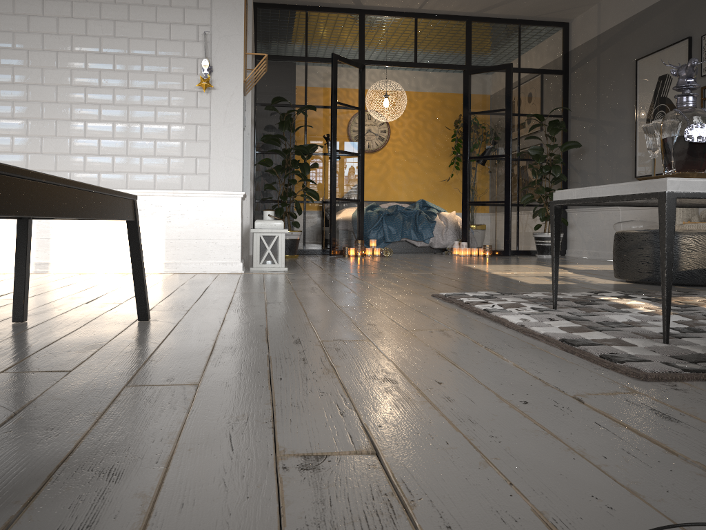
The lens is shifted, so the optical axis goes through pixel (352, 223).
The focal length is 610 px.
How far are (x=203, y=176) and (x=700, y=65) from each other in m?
4.47

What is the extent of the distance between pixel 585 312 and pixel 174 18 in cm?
347

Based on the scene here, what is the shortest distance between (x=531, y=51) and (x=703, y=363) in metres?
6.87

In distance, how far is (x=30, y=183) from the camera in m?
1.18

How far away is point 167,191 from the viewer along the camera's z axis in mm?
4378

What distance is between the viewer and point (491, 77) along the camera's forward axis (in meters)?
7.43

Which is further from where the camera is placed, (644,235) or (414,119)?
(414,119)

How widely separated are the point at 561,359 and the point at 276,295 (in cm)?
174

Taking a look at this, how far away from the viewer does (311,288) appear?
348 centimetres

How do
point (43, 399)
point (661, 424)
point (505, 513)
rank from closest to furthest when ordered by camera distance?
point (505, 513) → point (661, 424) → point (43, 399)

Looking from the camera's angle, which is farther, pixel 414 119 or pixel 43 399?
pixel 414 119

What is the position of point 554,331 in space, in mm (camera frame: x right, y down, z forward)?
(655, 351, 1980)

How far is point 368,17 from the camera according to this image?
746 centimetres

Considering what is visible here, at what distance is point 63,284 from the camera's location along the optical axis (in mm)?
3498

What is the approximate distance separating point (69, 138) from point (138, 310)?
2571 mm

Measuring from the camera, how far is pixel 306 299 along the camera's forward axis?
2.94 m

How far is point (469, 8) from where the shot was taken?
7388 millimetres

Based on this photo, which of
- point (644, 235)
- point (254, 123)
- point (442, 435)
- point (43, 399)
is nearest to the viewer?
point (442, 435)

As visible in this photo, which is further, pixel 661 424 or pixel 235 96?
pixel 235 96

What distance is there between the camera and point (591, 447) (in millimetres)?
997

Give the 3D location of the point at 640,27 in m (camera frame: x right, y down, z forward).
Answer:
(3.00, -2.04, 6.36)

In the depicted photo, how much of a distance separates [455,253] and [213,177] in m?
3.84

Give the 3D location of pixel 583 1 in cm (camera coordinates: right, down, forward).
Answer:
(269, -259, 713)
